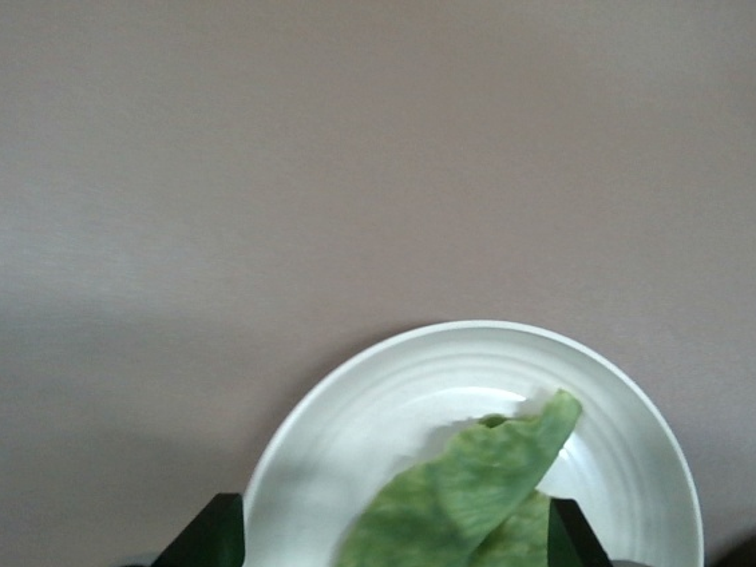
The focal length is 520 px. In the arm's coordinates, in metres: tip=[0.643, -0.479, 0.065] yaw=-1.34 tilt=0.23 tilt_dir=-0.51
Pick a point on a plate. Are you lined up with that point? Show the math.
Plate: at (347, 428)
Spot straight below the gripper: (385, 481)
Offset right in the image ≈ -0.015 m
Offset up in the image ≈ 0.023 m
Image right, in the arm's axes = (cos(yaw), sin(yaw)) = (cos(-1.34), sin(-1.34)) = (0.229, -0.973)
Image up, in the arm's axes = (-sin(yaw), cos(yaw)) = (0.973, 0.229)
Move = offset right · image right + offset up · image up = -0.015 · (0.229, -0.973) + 0.023 · (0.973, 0.229) = (0.019, 0.020) m
New position = tip + move = (0.643, -0.479) + (0.019, 0.020) = (0.662, -0.459) m
Distance to move = √(0.019² + 0.020²) = 0.028 m
Lined up (within 0.02 m)? 0.028 ≥ 0.02, so no
